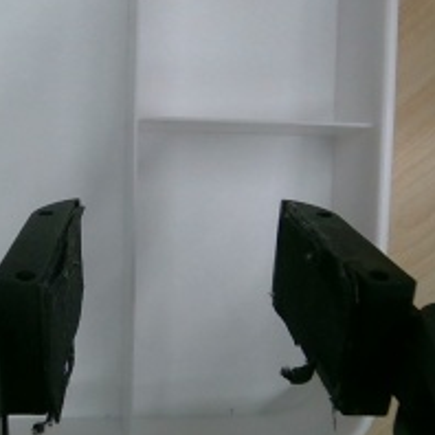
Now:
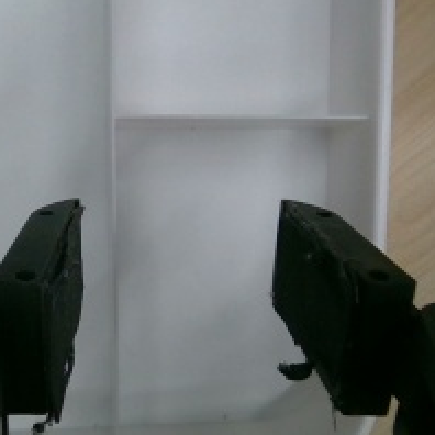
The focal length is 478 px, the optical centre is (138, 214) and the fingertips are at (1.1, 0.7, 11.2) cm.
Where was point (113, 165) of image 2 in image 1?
[134, 165]
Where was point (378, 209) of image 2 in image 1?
[381, 214]
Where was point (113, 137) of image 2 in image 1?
[135, 137]
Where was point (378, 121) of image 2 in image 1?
[382, 129]
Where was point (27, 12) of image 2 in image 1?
[56, 17]
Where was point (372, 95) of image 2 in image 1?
[376, 104]
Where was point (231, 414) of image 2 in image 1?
[238, 408]
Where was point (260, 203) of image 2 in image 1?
[268, 205]
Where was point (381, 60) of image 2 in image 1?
[384, 72]
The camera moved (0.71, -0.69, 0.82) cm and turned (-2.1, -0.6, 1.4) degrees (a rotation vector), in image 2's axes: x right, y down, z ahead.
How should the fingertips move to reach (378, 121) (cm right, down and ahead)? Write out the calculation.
In image 1: (382, 129)
Lens distortion: small
Corrected for the turn = (382, 129) rotated by (2.1, 0.6, -1.4) degrees = (388, 104)
Disparity in y = 104 - 121 = -17 px
Pixels from centre = 104 - 214 = -110 px
Depth = (focal length * move down - pixels from centre * move ahead) / disparity = (478 * (-0.69) - (-110) * 0.82) / (-17) = (-329.82 - (-90.2)) / (-17) = -239.62 / (-17) = 14.1 cm
Right of the camera = (x - centre x) * depth / focal length = (378 - 138) * 14.1 / 478 = 7.1 cm
Down from the camera = (y - centre y) * depth / focal length = (121 - 214) * 14.1 / 478 = -2.7 cm
Offset = (right, down, depth) - fingertips = (7.1, -2.7, 14.1) - (1.1, 0.7, 11.2) = (6.0, -3.4, 2.9) cm
Between the fingers? no
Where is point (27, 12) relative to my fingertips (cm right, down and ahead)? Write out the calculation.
In image 1: (56, 17)
Lens distortion: small
Corrected for the turn = (56, 17) rotated by (2.1, 0.6, -1.4) degrees = (55, -1)
Disparity in x = 55 - 27 = 28 px
Pixels from centre = 55 - 138 = -83 px
Depth = (focal length * move right - pixels from centre * move ahead) / disparity = (478 * 0.71 - (-83) * 0.82) / 28 = (339.38 - (-68.06)) / 28 = 407.44 / 28 = 14.6 cm
Right of the camera = (x - centre x) * depth / focal length = (27 - 138) * 14.6 / 478 = -3.4 cm
Down from the camera = (y - centre y) * depth / focal length = (12 - 214) * 14.6 / 478 = -6.2 cm
Offset = (right, down, depth) - fingertips = (-3.4, -6.2, 14.6) - (1.1, 0.7, 11.2) = (-4.5, -6.9, 3.4) cm
Between the fingers? no
